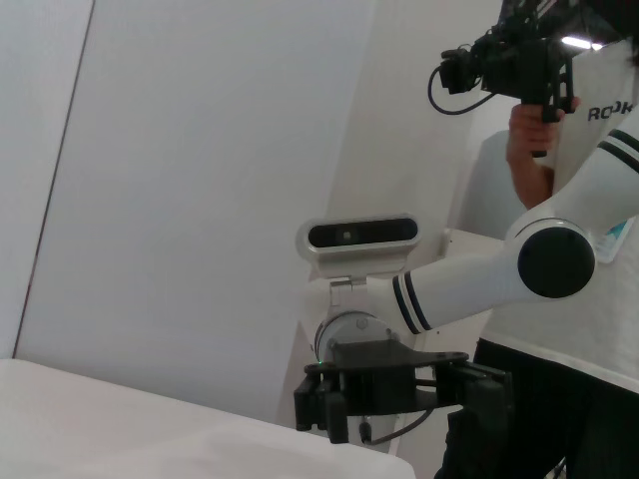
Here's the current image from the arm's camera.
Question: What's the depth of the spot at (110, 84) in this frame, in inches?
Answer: ~35.2 in.

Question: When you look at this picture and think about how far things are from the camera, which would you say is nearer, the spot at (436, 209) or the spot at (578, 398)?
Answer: The spot at (578, 398).

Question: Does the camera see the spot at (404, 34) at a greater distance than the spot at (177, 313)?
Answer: Yes.

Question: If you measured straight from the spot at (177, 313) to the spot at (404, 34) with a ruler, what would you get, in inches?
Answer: ~47.1 in.

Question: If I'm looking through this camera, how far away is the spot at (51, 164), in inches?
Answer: ~34.4 in.

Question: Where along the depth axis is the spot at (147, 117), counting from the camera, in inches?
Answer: ~35.5 in.

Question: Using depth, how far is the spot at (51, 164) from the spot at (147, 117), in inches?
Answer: ~5.9 in.

